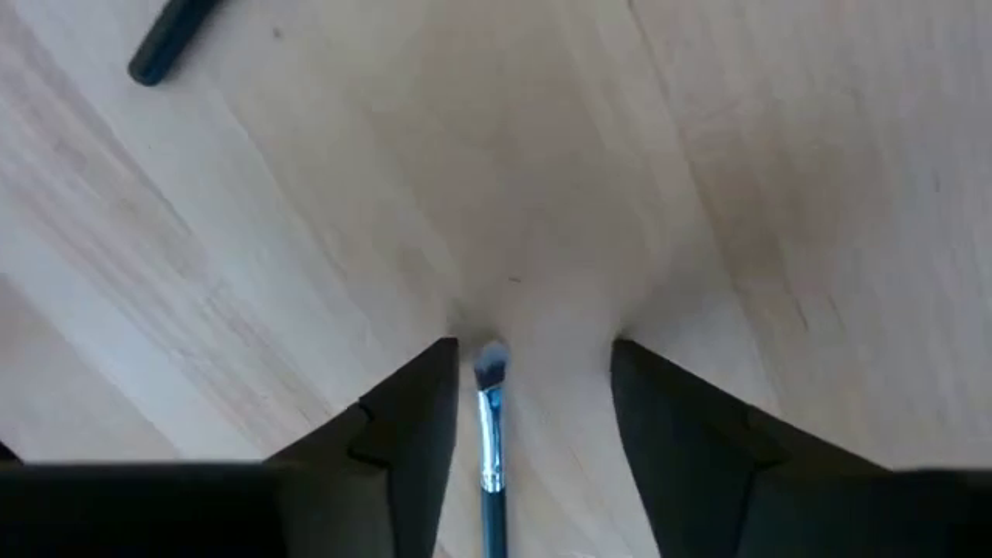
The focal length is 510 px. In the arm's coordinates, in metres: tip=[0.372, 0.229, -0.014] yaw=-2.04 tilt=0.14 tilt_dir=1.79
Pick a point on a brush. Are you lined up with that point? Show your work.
Brush: pixel (492, 419)
Going straight down, the gripper lands at: (542, 360)
Gap right in the picture ≈ -0.010 m
Gap up in the picture ≈ -0.012 m
Picture right, in the arm's axes = (cos(yaw), sin(yaw)) = (cos(-2.04), sin(-2.04)) = (-0.452, -0.892)
Picture up, in the arm's axes = (-sin(yaw), cos(yaw)) = (0.892, -0.452)
Move = gap right * picture right + gap up * picture up = -0.010 * (-0.452, -0.892) + (-0.012) * (0.892, -0.452) = (-0.006, 0.014) m
Target = tip + move = (0.372, 0.229) + (-0.006, 0.014) = (0.366, 0.243) m
Distance to move = sqrt((-0.006)^2 + 0.014^2) = 0.015 m
Lined up (within 0.02 m)? 0.015 < 0.02, so yes
